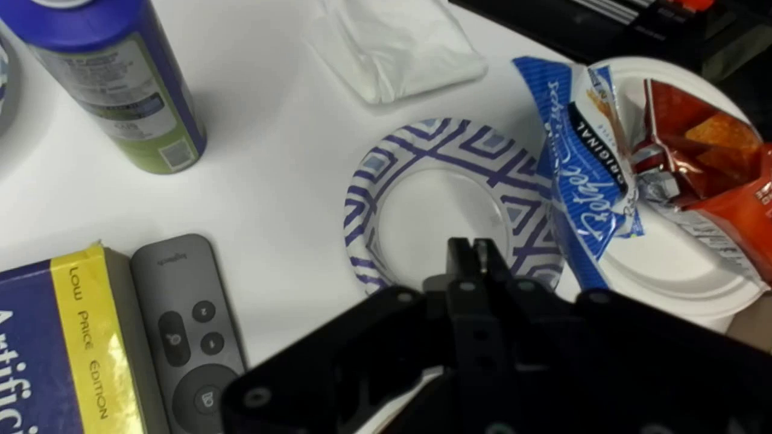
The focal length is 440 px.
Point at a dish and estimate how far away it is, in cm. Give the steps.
Location: (433, 211)
Opposite edges: (345, 208), (541, 201)
Size in the image = sqrt((541 - 345)**2 + (208 - 201)**2) = 196 px
Real size ~ 14.0 cm
Distance from the camera = focal length * real size / size in the image = 440 * 14.0 / 196 = 31.4 cm
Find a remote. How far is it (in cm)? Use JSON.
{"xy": [181, 325], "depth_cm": 25.8}
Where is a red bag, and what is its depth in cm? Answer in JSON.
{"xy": [705, 150], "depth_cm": 32.0}
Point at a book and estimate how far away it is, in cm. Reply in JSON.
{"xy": [61, 355], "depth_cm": 21.2}
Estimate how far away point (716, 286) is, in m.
0.338
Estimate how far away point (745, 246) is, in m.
0.315
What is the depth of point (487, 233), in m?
0.320
